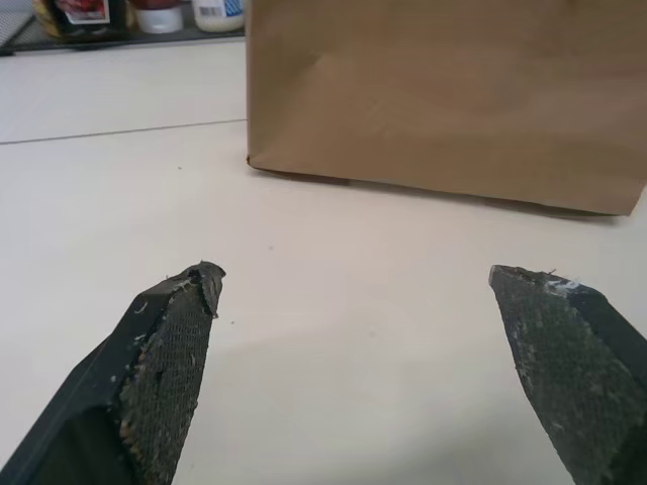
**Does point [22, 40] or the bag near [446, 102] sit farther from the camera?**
Point [22, 40] is further.

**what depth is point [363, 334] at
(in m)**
Looks like 0.158 m.

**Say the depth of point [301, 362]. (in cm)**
It's about 14.7 cm away.

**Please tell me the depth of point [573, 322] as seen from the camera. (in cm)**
Around 6.8 cm.

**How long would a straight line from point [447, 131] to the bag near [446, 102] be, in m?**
0.015 m or so.

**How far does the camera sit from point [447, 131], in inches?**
About 7.9 in from the camera.

